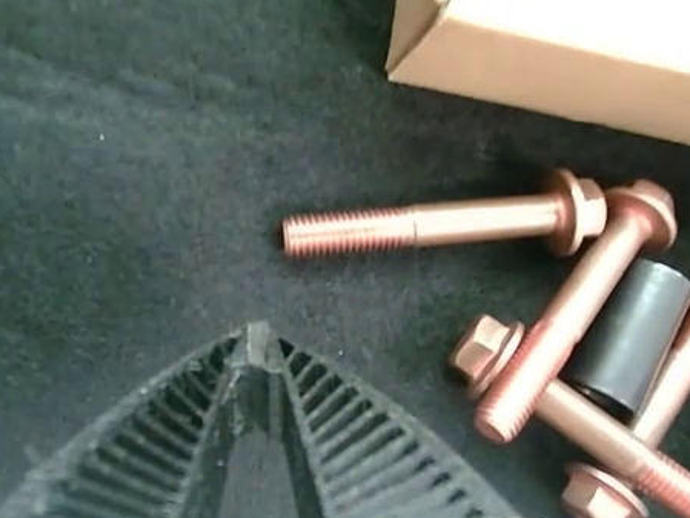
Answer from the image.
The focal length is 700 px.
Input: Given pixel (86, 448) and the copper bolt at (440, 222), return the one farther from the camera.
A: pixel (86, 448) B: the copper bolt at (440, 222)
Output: B
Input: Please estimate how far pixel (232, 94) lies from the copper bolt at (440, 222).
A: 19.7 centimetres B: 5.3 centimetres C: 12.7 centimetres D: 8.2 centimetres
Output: B
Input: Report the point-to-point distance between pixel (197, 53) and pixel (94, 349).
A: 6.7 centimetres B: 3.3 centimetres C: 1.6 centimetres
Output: A
